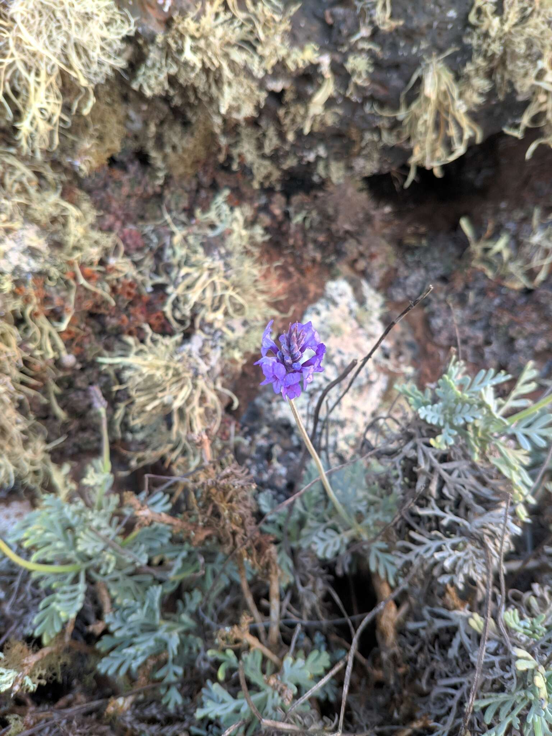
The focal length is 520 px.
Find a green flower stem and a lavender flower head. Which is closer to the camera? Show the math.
Green flower stem: at (323, 472), depth ≈ 20.4 cm
Lavender flower head: at (290, 358), depth ≈ 17.0 cm
Compare the depths: 17.0 < 20.4
Closer to the camera: lavender flower head
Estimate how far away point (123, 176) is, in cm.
29.7
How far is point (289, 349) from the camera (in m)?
0.169
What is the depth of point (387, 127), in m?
0.293
